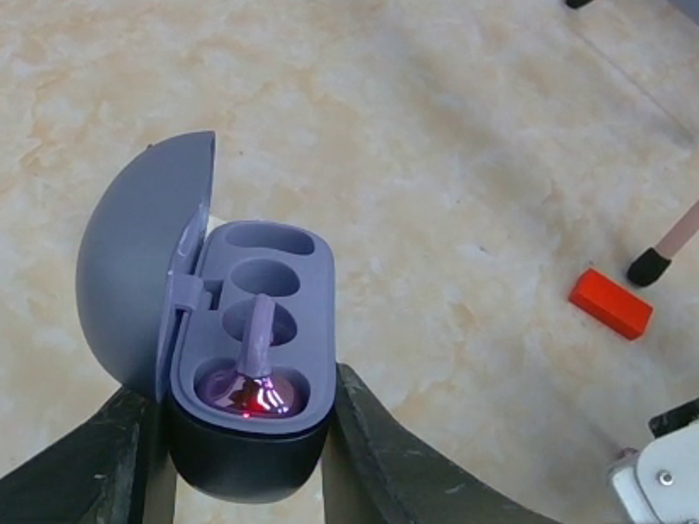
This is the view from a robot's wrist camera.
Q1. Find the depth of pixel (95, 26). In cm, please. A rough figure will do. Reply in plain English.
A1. Looking through the camera, pixel (95, 26) is about 53 cm away.

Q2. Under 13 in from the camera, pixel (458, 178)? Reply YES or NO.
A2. NO

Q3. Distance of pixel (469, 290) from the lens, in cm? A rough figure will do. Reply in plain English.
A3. Pixel (469, 290) has a depth from the camera of 51 cm.

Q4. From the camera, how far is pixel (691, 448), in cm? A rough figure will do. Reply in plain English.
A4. Pixel (691, 448) is at a depth of 32 cm.

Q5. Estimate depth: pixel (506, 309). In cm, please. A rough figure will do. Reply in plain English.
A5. Pixel (506, 309) is at a depth of 51 cm.

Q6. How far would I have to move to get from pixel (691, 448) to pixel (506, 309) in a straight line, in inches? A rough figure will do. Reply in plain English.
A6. Pixel (691, 448) and pixel (506, 309) are 8 in apart.

